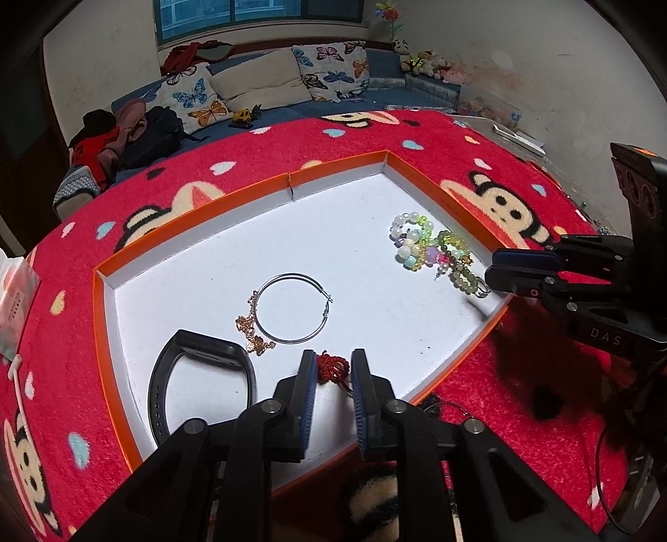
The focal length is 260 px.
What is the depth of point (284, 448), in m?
0.063
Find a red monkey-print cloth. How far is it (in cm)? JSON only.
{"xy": [354, 134], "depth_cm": 31.9}
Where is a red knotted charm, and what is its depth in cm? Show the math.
Location: (332, 368)
Edges: (331, 382), (340, 357)
Span in pixels = √((340 - 331)² + (382 - 357)²) = 27 px
Actual span ≈ 1.6 cm
Depth = focal length × actual span / span in pixels = 260 × 1.6 / 27 = 15.4 cm
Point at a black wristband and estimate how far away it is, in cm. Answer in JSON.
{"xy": [200, 388], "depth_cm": 13.2}
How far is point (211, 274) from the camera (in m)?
0.175
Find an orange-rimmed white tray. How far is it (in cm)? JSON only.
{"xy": [234, 196], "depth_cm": 18.6}
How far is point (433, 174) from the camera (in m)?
0.276
